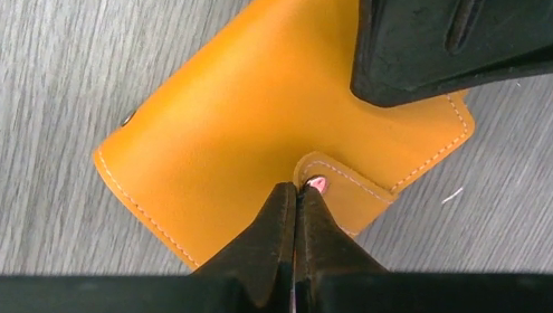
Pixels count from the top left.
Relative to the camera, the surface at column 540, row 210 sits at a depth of 18.7 cm.
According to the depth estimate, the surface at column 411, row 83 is 12.7 cm from the camera.
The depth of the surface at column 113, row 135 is 14.9 cm.
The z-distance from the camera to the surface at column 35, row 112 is 15.9 cm.
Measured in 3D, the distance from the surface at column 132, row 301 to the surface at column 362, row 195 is 12.5 cm.
